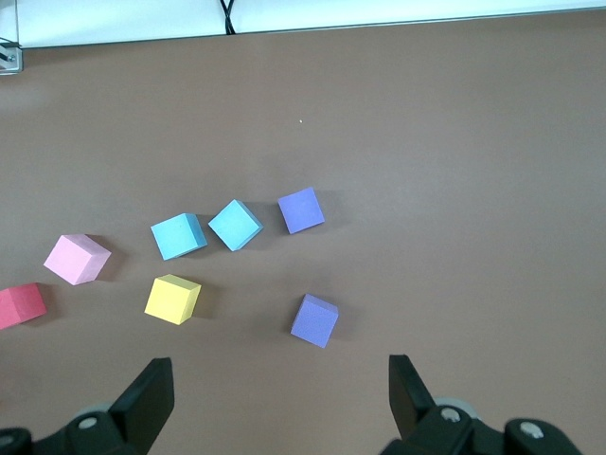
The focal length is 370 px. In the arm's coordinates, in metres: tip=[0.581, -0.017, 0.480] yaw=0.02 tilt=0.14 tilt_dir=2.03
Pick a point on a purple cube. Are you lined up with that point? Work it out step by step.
Purple cube: pixel (313, 319)
Going straight down, the gripper lands at: (314, 266)
Gap right in the picture: about 0.000 m
Gap up in the picture: about -0.081 m
Picture right, in the arm's axes = (cos(yaw), sin(yaw)) = (cos(0.02), sin(0.02)) = (1.000, 0.020)
Picture up, in the arm's axes = (-sin(yaw), cos(yaw)) = (-0.020, 1.000)
Move = gap right * picture right + gap up * picture up = 0.000 * (1.000, 0.020) + (-0.081) * (-0.020, 1.000) = (0.002, -0.081) m
New position = tip + move = (0.581, -0.017) + (0.002, -0.081) = (0.583, -0.098) m
Length of the move = sqrt(0.002^2 + (-0.081)^2) = 0.081 m
Lined up (within 0.02 m)? 0.081 >= 0.02, so no
